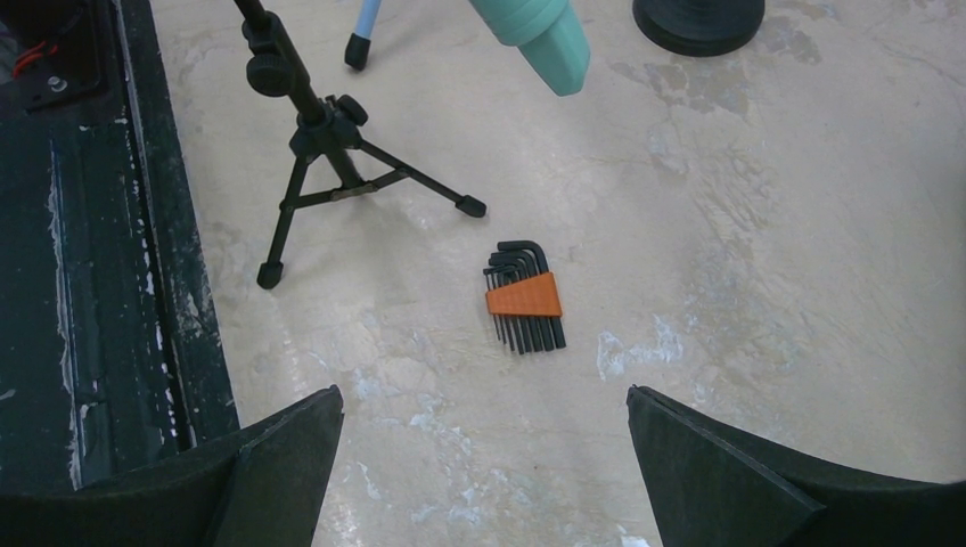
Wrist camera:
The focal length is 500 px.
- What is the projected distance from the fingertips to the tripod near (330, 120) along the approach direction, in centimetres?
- 20.2 centimetres from the fingertips.
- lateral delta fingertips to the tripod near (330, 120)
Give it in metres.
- It comes to 0.092 metres to the left.
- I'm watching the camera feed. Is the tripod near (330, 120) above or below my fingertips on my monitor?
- In the photo, the tripod near (330, 120) is above the fingertips.
